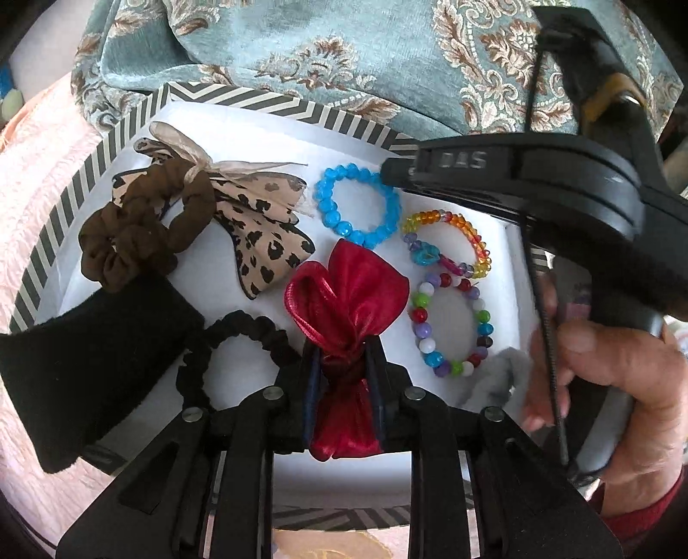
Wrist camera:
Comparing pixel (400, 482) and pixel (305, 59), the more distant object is pixel (305, 59).
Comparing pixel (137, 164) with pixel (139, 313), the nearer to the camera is pixel (139, 313).
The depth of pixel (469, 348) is 0.16 metres.
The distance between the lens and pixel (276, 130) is 0.17 metres.
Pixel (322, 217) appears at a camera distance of 0.16 metres.
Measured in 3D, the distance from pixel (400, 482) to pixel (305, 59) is 0.32 metres.
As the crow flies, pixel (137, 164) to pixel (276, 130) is 0.11 metres.
